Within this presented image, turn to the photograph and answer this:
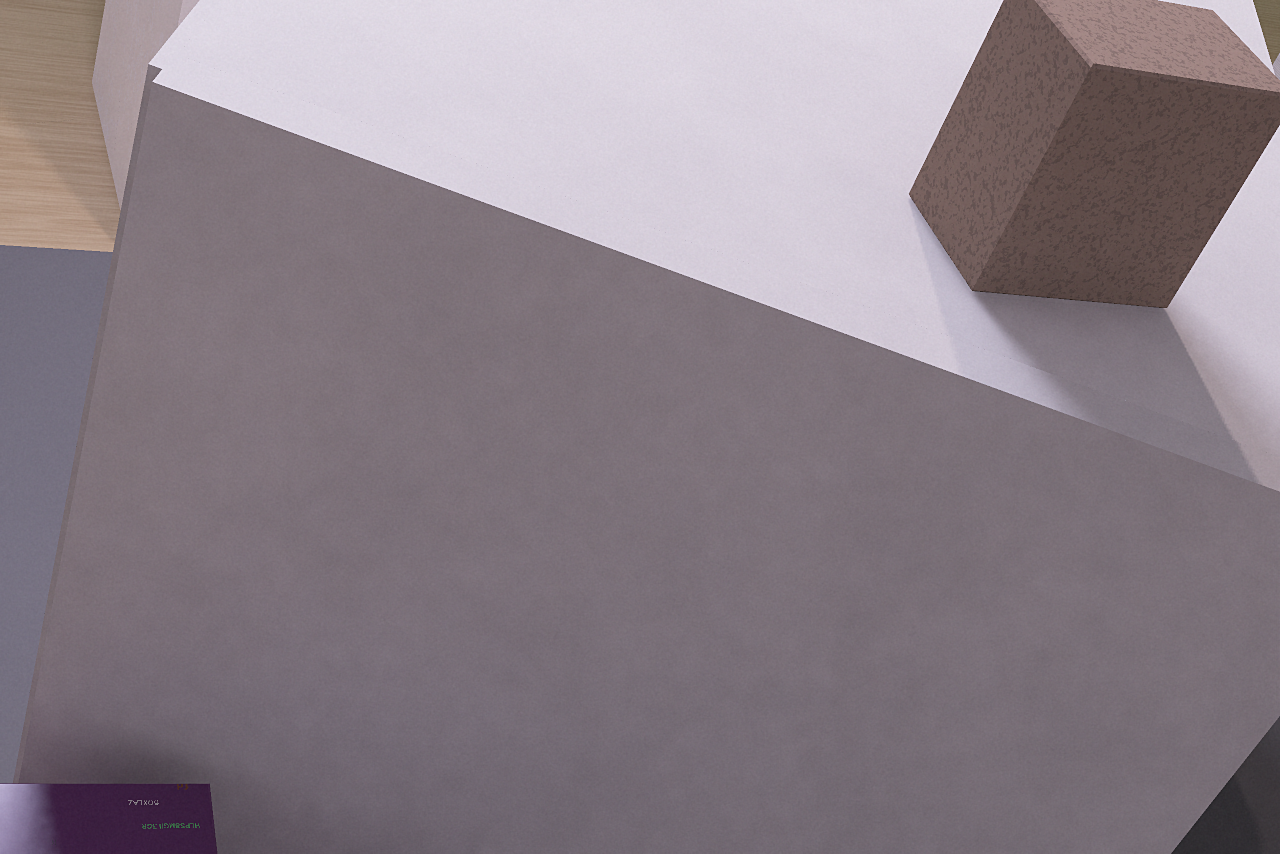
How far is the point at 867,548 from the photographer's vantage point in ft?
1.536

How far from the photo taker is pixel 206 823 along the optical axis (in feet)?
1.730

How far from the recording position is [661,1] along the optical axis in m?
0.535

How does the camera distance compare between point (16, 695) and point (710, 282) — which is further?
point (16, 695)

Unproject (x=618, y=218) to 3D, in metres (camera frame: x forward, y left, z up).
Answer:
(0.439, 0.005, 0.048)

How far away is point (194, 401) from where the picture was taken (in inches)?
18.53

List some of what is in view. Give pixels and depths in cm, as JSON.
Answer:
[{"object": "box", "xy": [1095, 149], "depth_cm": 44.5}]

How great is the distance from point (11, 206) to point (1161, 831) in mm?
1919

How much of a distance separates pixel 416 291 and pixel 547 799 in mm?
169

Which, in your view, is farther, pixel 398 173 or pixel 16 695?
pixel 16 695

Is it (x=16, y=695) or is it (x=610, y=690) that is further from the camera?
(x=16, y=695)

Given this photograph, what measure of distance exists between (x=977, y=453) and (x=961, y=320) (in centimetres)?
3.3

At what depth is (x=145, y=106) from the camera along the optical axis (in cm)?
43.2

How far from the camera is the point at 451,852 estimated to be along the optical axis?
1.825 ft

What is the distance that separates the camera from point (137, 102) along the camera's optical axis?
216.6 centimetres

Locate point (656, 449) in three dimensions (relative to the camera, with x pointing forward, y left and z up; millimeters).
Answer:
(459, -4, -5)

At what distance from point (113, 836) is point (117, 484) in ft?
0.326

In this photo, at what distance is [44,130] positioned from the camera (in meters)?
2.319
